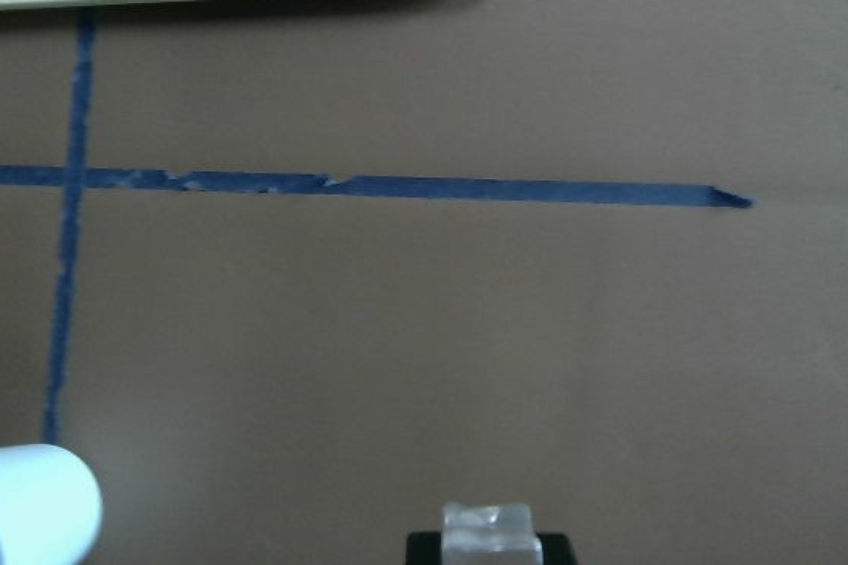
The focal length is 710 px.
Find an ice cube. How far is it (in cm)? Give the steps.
Location: (489, 529)
Endpoints: (441, 534), (536, 534)
Span in the image = 536 - 441 = 95 px
Physical span ≈ 2.1 cm
Distance = focal length · physical span / span in the image = 710 · 2.1 / 95 = 15.7 cm
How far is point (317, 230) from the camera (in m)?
0.334
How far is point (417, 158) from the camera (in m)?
0.334
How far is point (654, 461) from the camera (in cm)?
30.9
